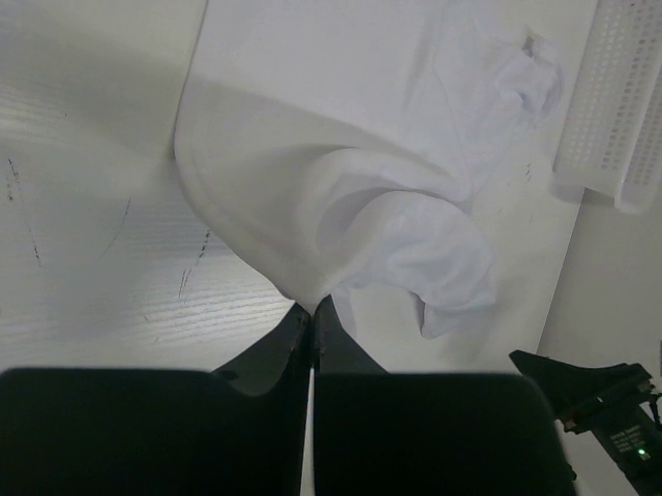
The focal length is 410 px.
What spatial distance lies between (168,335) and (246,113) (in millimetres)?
154

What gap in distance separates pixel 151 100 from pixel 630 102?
62.2cm

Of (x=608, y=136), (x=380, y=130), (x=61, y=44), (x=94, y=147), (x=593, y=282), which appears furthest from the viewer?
(x=593, y=282)

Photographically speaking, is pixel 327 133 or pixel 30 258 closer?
pixel 30 258

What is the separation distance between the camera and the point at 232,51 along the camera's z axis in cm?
24.4

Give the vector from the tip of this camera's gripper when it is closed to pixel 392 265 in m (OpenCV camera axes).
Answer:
(0.064, -0.004, 0.236)

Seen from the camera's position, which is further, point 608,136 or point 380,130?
point 608,136

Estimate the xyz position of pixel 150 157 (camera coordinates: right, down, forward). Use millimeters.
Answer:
(-102, -53, 229)

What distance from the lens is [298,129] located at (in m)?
0.289

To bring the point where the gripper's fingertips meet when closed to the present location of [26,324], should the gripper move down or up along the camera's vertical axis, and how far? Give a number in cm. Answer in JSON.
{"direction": "down", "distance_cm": 2.2}

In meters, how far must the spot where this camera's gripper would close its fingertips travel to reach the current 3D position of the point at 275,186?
0.146

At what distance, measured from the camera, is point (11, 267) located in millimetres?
199

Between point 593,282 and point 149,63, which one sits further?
point 593,282

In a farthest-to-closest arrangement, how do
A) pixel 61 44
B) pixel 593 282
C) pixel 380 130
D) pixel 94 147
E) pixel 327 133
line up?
pixel 593 282 > pixel 380 130 > pixel 327 133 > pixel 94 147 > pixel 61 44

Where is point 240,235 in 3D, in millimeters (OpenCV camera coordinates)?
(-56, -10, 253)

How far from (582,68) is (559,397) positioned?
485 mm

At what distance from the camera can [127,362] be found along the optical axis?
9.96 inches

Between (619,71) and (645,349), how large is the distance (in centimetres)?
51.1

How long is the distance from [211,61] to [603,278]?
33.23 inches

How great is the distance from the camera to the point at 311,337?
0.351ft

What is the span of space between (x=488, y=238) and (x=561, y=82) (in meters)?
0.243

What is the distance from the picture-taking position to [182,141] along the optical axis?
0.237 meters

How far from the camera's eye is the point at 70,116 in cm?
19.9

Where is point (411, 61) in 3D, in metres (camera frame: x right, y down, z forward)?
(0.070, -0.167, 0.353)

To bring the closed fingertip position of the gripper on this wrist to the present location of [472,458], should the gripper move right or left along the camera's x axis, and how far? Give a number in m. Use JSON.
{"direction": "right", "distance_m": 0.017}

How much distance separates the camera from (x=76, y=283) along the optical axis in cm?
22.1

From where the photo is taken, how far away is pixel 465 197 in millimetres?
466
